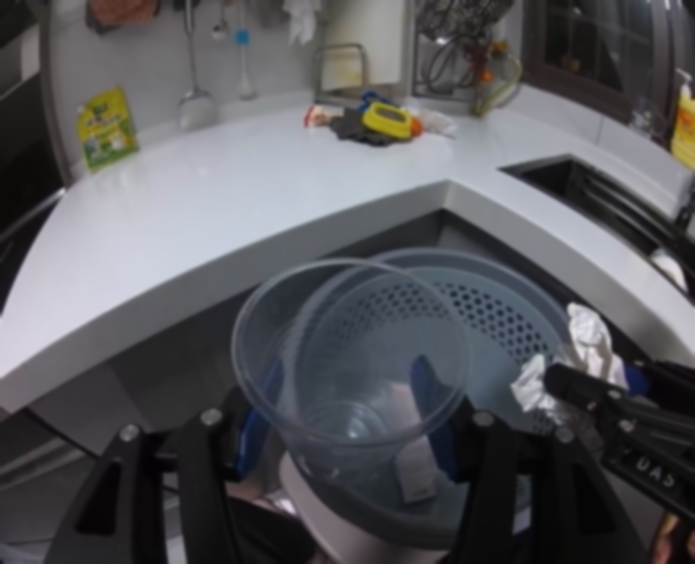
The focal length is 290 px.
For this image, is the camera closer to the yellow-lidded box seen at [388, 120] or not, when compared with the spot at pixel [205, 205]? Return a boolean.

false

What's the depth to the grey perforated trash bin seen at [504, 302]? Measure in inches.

11.0

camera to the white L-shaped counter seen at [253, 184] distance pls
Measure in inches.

10.3

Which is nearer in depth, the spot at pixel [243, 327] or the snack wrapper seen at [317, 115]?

spot at pixel [243, 327]

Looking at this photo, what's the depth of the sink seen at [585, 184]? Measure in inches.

18.3

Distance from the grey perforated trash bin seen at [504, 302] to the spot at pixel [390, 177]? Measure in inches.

7.0

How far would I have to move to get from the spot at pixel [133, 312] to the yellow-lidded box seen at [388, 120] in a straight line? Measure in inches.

14.1

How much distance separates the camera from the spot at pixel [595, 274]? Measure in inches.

7.1

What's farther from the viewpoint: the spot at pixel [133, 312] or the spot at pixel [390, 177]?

spot at pixel [390, 177]

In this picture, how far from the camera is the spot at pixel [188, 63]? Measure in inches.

17.7

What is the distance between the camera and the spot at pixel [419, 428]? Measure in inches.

2.6

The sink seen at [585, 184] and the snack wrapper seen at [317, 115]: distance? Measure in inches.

23.2

